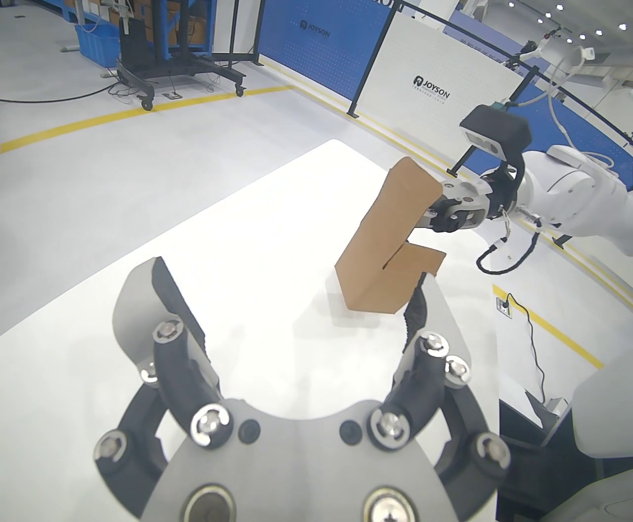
- Figure out the depth difference between the surface at (65, 243) and the closer surface at (272, 222)
Measure in m. Leave out the unit.
= 0.460
- For my depth test, please say which of the surface at (268, 31) and the surface at (451, 193) is the farther object.
= surface at (268, 31)
- Let me check the distance from the surface at (65, 243) to the surface at (451, 193). Measure in m. Leave out the unit.
= 1.307
- The surface at (475, 411): more than 0.04 metres from the lens or not?
= Yes.
- The surface at (347, 257) — depth (m)? Leave out the unit.
= 0.371
